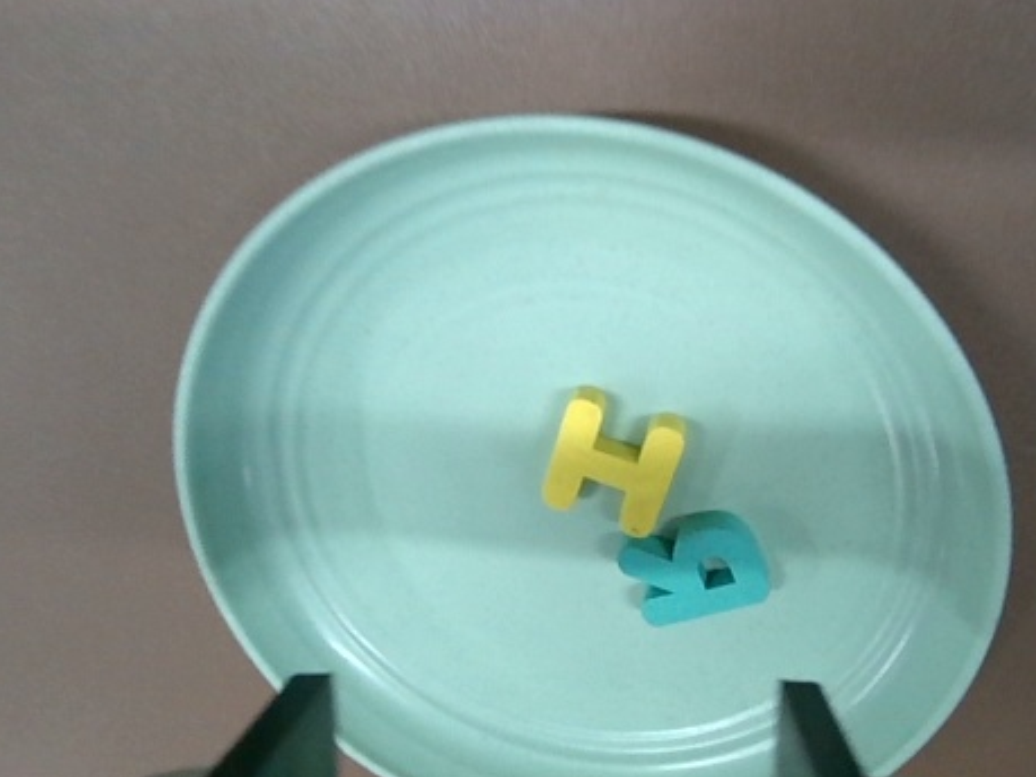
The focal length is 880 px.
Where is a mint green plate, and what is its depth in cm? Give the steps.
Position in the image: (332, 258)
Edge pixels: (177, 485), (1007, 485)
Span in the image = 1007 − 177 = 830 px
True span ≈ 19.5 cm
Depth = focal length × true span ÷ span in the image = 880 × 19.5 ÷ 830 = 20.7 cm
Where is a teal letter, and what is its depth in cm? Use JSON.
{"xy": [696, 568], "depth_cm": 22.0}
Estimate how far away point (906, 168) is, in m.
0.18
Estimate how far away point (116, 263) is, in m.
0.23
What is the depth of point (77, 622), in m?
0.28
